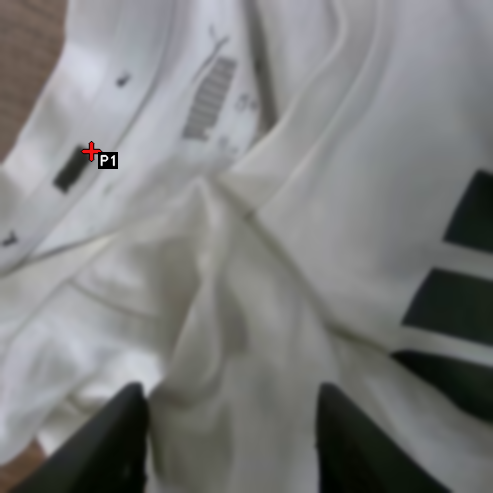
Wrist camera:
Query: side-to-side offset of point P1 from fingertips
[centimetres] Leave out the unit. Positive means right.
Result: -3
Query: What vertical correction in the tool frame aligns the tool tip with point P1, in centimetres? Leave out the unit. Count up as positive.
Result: +5
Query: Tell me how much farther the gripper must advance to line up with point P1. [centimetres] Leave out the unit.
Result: 4
